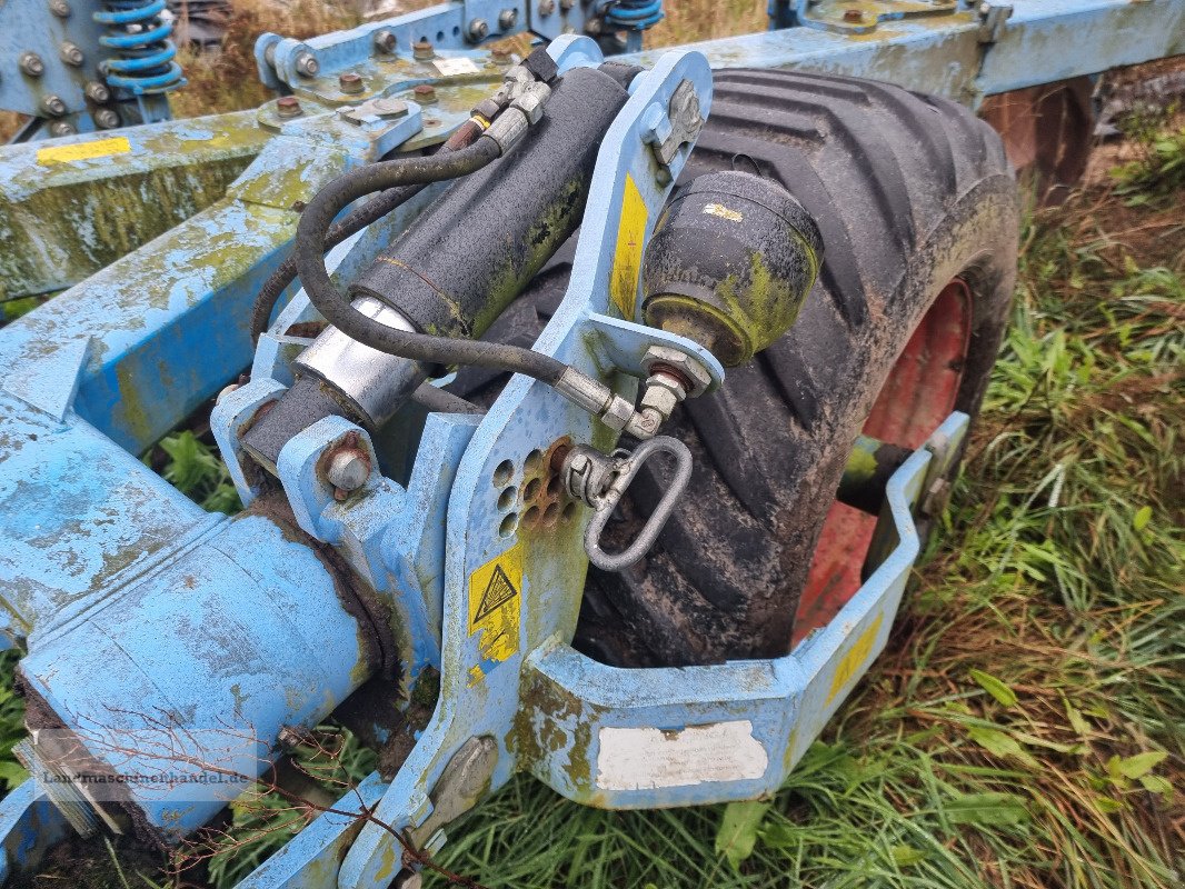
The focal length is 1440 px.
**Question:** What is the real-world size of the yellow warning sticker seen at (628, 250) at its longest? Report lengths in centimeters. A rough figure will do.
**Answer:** 12

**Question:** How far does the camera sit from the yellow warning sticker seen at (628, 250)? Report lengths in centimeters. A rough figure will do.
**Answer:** 124

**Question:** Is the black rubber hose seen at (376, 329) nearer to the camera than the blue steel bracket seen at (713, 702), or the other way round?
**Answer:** black rubber hose

